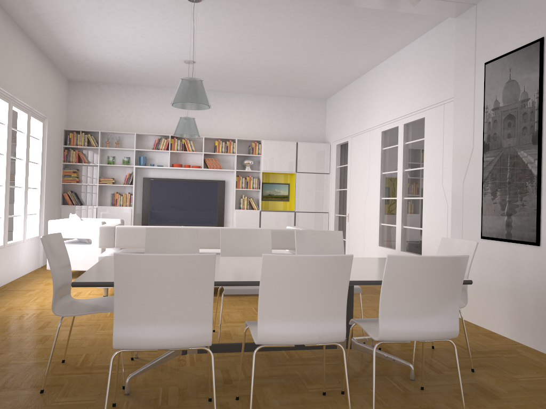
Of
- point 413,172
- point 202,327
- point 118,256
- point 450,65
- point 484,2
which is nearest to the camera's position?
point 118,256

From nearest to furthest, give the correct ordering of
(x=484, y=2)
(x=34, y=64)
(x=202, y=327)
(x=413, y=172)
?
(x=202, y=327) < (x=484, y=2) < (x=413, y=172) < (x=34, y=64)

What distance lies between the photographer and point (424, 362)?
141 inches

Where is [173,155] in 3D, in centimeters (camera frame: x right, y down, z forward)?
(-206, -81, 974)

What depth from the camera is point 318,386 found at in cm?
306

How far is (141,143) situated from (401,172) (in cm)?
535

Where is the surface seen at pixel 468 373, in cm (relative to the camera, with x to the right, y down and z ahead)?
(140, 128, 338)

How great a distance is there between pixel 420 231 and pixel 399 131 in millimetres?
1555

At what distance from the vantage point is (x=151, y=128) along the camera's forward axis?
9739 mm

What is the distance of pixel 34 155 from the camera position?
24.6ft

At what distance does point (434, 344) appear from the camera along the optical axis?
4072 millimetres

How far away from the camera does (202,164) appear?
957cm

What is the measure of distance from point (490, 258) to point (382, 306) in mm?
2592

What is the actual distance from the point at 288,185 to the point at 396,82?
3744 millimetres

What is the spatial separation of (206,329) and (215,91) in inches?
323

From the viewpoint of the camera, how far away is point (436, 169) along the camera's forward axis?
5.93 metres

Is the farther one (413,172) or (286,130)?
(286,130)

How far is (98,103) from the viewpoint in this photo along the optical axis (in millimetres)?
9539

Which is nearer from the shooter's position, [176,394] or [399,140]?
[176,394]

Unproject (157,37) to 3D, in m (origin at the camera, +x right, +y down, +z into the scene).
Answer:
(-1.66, -2.25, 6.77)

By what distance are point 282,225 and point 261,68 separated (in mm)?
3308

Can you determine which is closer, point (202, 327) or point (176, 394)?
point (202, 327)

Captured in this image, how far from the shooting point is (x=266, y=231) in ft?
14.5
